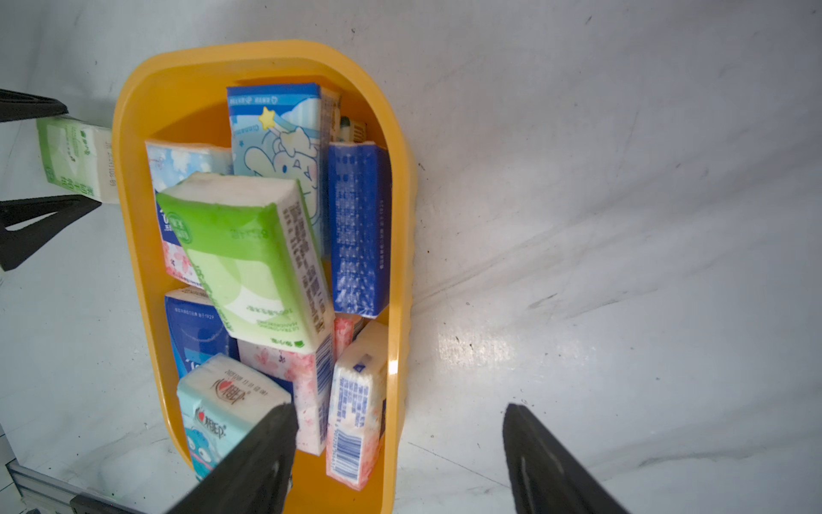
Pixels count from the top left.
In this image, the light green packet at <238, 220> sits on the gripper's left.
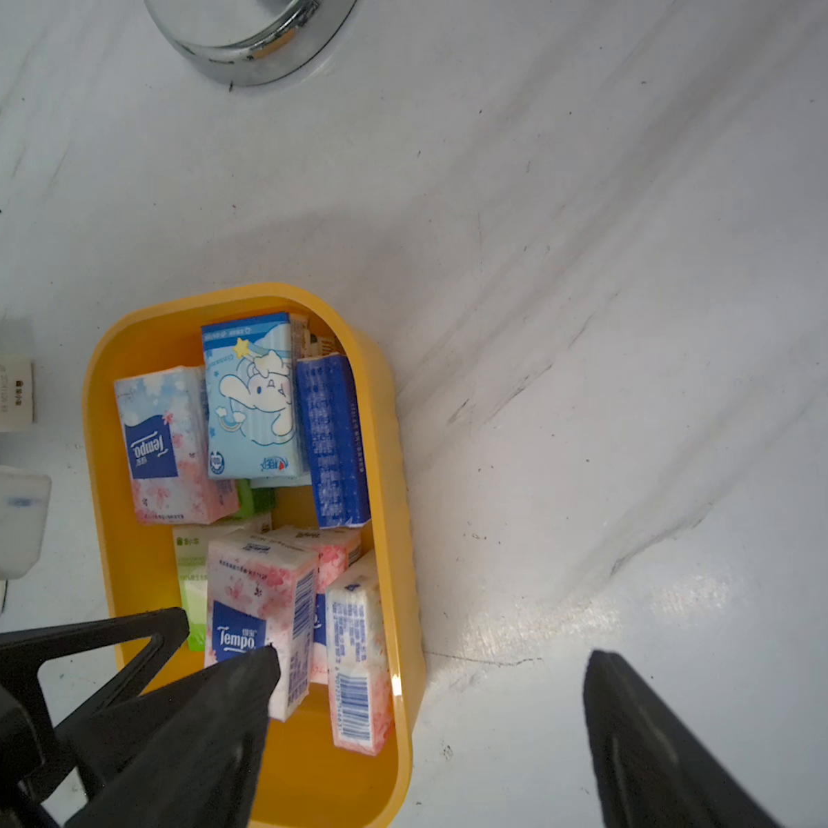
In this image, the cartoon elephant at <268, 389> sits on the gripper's left.
